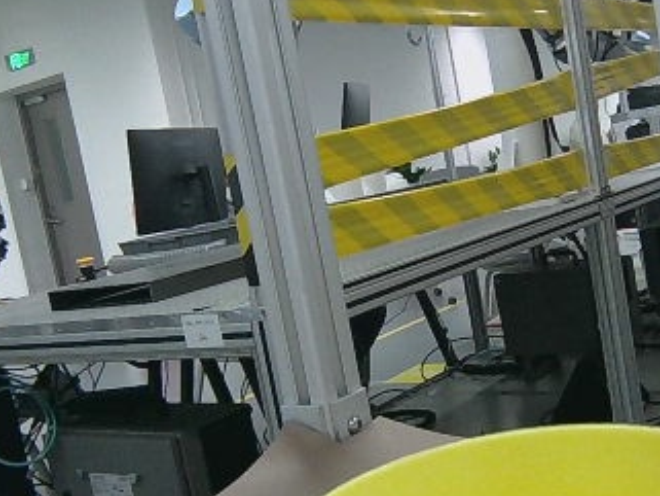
From this vantage point, how far off is pixel column 237, row 56, in m? Approximately 0.706 metres.
how far away is pixel column 241, row 15 from the camera in this shot
(Unit: m) I'd estimate 0.702 metres.
Estimate depth: pixel column 418, row 464. (Unit: m) Looks like 0.178 metres.
How far does the camera sit from pixel column 258, row 243, in m? It's about 0.720 metres away.
Check whether the distance from the camera to pixel column 227, row 64 is below 2 metres. Answer yes or no. Yes
Is pixel column 233, row 1 in excess of 1 metre from the lens? Answer yes or no. No
Give me the depth of pixel column 286, row 237. (Unit: m) Close to 0.714 metres.
